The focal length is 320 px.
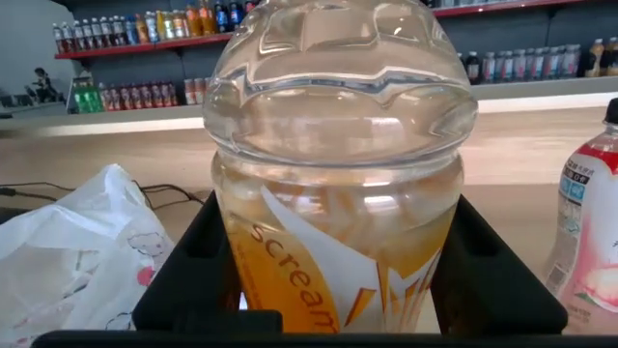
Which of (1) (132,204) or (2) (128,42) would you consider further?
(2) (128,42)

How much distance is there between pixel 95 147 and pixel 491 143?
779 millimetres

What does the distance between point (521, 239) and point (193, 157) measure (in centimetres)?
56.9

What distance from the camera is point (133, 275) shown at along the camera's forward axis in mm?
324

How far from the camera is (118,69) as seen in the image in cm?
206.1

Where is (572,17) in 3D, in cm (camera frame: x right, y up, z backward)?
(139.7, 84.7, -168.3)

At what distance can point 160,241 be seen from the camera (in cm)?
40.6

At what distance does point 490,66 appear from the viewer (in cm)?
170.2

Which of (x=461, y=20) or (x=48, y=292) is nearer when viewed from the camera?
(x=48, y=292)

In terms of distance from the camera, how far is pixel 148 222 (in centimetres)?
41.6

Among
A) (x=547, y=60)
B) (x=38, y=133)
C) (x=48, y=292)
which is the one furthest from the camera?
(x=547, y=60)

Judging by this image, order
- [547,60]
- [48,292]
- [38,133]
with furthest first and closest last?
[547,60] > [38,133] > [48,292]

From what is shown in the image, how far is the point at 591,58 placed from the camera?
1.596 meters

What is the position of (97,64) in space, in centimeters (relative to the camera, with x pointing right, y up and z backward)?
(-139.5, 73.6, -205.3)

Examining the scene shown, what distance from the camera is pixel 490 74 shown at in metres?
1.722

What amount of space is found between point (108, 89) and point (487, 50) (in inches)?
90.16

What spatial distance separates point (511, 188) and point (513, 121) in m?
0.124

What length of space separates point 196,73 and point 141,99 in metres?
0.386

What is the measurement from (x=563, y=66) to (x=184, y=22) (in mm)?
2070

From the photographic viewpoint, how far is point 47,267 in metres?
0.419

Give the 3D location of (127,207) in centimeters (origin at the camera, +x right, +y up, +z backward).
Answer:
(-25.4, -4.3, -44.0)

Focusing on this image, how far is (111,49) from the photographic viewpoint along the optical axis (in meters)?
1.851
